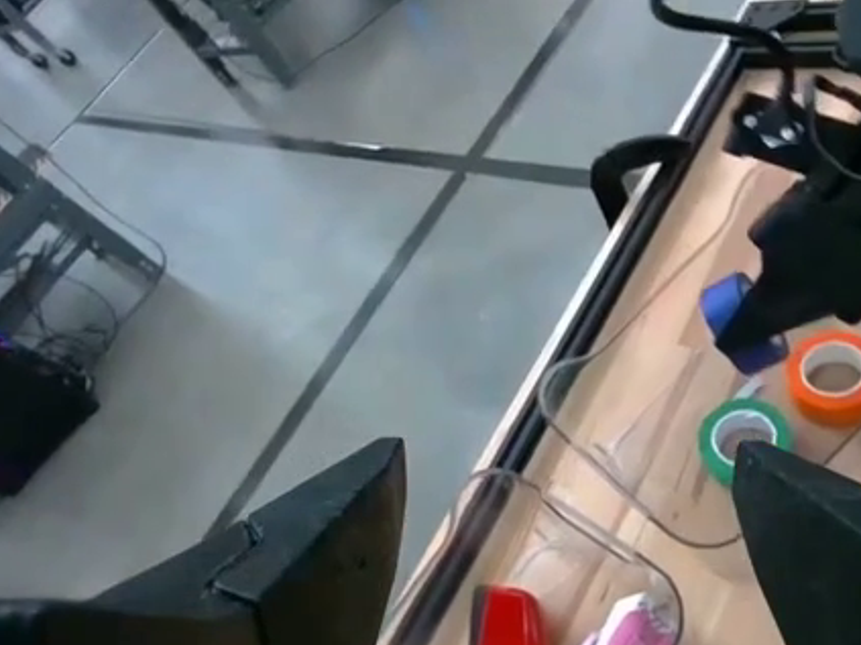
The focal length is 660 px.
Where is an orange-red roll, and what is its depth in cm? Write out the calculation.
Position in the image: (841, 409)
Edge pixels: (835, 332), (835, 426)
Apparent size = 426 - 332 = 94 px
Physical size ≈ 6.4 cm
Depth = focal length × physical size / apparent size = 660 × 6.4 / 94 = 44.9 cm
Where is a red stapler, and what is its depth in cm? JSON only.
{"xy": [505, 639], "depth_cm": 42.5}
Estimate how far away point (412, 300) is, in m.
2.060
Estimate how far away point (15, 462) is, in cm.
240.2
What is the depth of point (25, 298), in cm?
262.2
